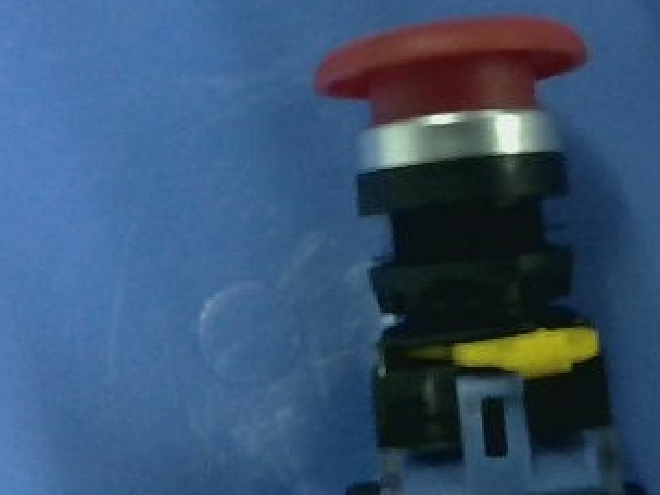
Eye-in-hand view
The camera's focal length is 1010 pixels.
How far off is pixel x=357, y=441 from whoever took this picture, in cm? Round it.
16

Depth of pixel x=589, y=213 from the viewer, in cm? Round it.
15

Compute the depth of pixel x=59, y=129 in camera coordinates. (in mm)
165

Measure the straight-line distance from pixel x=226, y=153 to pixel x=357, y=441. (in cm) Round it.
5

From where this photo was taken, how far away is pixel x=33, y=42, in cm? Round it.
17

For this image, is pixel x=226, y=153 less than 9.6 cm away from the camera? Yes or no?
No.

